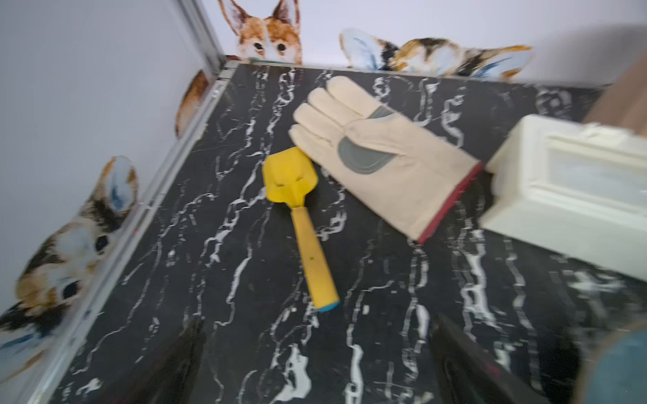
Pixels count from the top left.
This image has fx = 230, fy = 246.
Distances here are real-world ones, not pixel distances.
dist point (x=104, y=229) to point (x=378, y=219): 38 cm
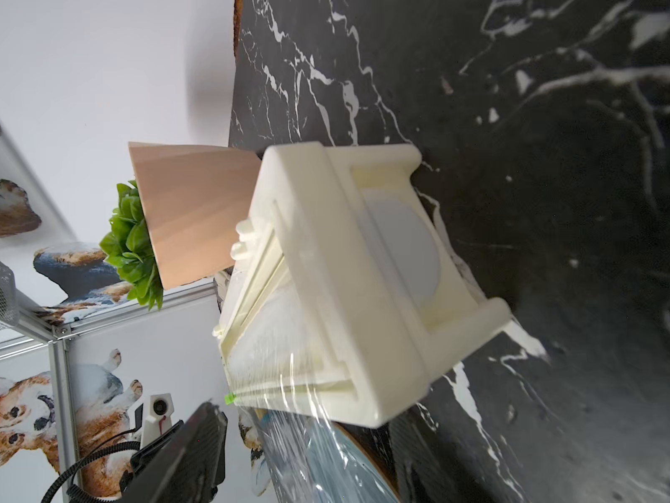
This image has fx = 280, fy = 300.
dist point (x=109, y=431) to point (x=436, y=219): 91 cm
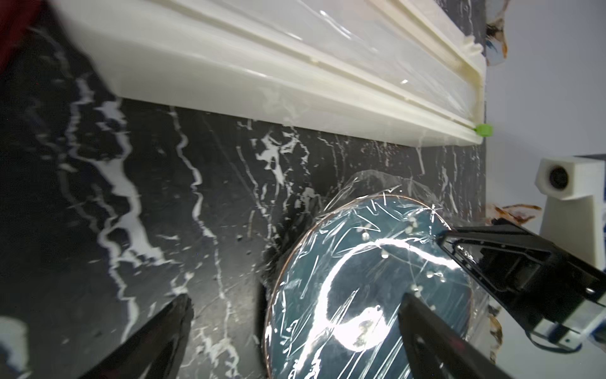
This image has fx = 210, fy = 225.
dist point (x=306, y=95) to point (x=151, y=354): 11 cm
